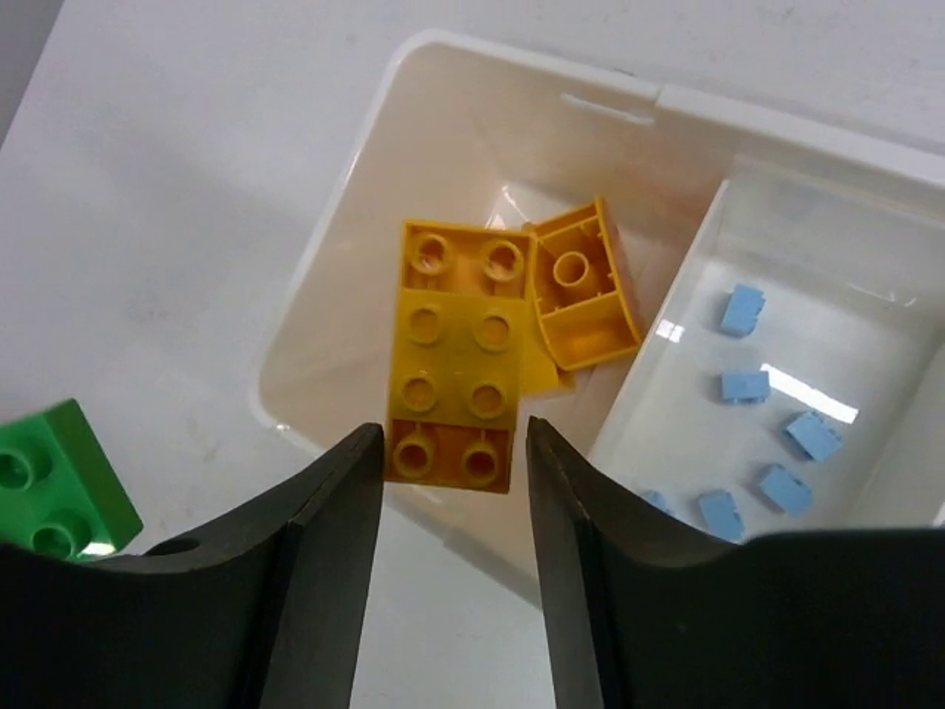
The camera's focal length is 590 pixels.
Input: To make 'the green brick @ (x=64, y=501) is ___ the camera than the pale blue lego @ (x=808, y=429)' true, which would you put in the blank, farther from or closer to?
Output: closer to
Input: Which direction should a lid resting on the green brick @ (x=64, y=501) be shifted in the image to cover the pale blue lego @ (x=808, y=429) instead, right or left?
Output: right
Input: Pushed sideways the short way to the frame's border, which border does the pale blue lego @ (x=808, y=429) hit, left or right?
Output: right
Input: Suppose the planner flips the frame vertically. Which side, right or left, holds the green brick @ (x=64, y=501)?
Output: left
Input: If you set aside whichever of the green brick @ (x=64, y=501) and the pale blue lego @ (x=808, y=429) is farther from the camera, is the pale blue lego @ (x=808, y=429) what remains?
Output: no
